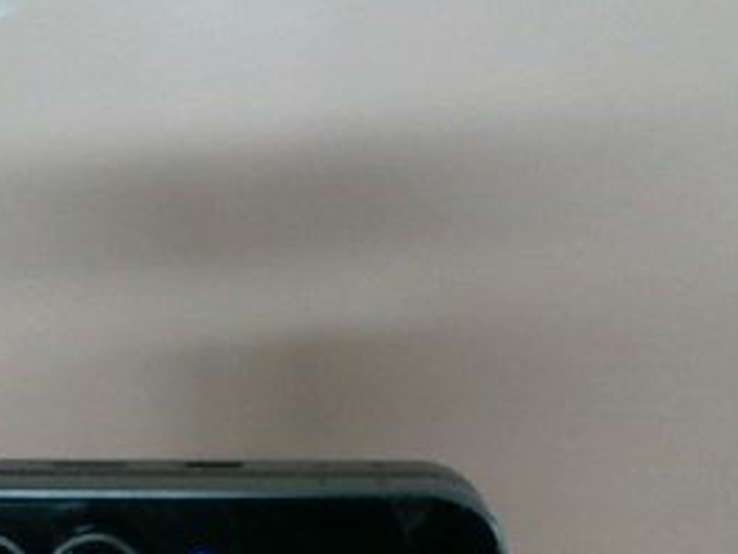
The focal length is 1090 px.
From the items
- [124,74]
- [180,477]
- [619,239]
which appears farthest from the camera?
[619,239]

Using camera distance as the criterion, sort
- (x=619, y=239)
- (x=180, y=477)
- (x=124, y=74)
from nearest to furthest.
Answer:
1. (x=180, y=477)
2. (x=124, y=74)
3. (x=619, y=239)

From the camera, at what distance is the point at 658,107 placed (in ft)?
0.92

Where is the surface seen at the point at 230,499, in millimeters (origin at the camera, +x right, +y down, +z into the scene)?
(-16, 26, 126)

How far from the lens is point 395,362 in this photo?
0.941 feet

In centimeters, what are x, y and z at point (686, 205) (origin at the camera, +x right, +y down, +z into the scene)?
(8.0, -1.7, 28.5)

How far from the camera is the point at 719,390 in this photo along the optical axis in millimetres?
297

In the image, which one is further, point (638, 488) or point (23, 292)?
point (638, 488)

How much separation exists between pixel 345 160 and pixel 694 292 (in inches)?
3.85

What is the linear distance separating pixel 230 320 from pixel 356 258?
0.04 metres

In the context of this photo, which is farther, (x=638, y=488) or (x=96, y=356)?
(x=638, y=488)

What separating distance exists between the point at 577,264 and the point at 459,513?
0.546 feet

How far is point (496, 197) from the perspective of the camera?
280mm

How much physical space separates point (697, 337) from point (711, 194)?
37mm

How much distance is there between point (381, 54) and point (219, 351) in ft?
0.28

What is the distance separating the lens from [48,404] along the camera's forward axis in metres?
0.28

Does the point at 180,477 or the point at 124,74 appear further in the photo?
the point at 124,74

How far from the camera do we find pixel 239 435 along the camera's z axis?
11.29 inches

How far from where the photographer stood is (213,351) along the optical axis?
0.923 feet

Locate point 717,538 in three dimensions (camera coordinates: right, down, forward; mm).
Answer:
(98, 74, 307)

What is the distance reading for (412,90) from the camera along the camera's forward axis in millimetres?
272

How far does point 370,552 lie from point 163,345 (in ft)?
0.53

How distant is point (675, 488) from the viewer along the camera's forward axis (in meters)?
0.30
